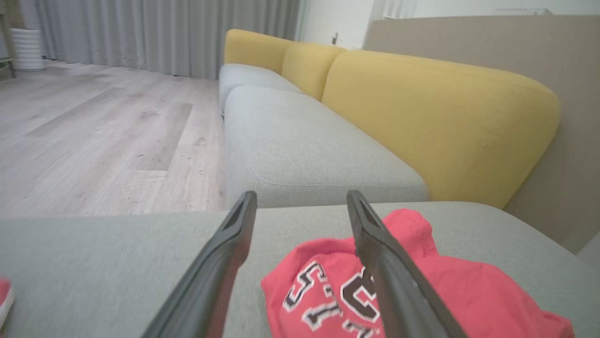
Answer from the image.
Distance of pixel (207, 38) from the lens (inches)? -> 112.2 inches
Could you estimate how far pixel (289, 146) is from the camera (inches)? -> 24.7 inches
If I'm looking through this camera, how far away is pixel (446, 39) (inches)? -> 40.6 inches
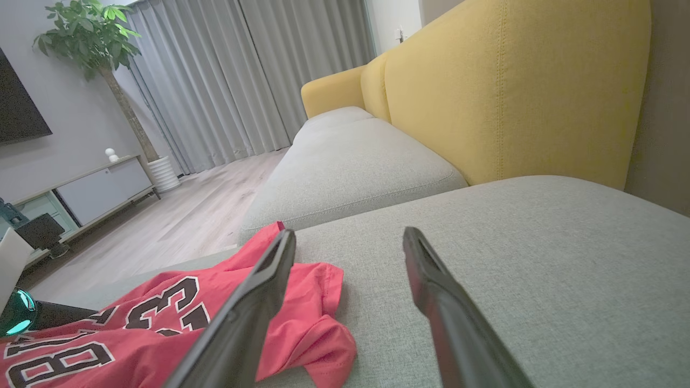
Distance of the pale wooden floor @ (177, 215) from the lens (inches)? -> 79.5 inches
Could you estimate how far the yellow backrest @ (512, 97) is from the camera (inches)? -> 18.3 inches
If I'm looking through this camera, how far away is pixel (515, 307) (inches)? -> 8.0 inches
